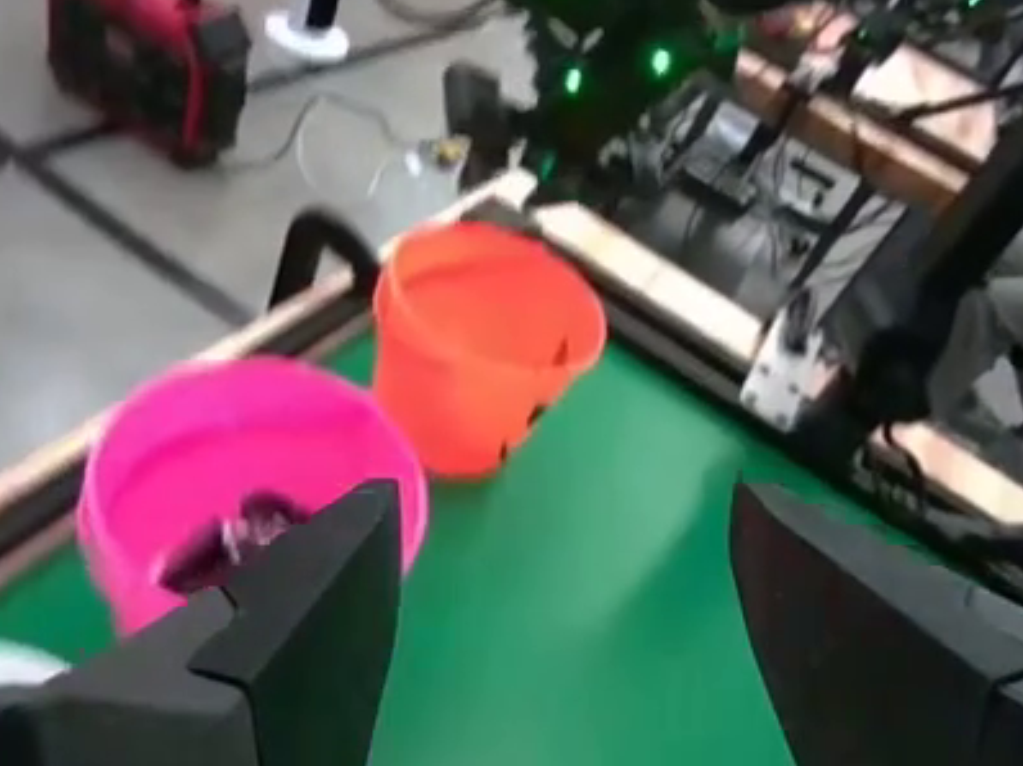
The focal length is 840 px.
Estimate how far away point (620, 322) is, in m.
0.749
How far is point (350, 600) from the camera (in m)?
0.082
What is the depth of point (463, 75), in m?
0.530
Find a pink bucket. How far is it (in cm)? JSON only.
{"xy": [230, 497], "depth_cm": 45.1}
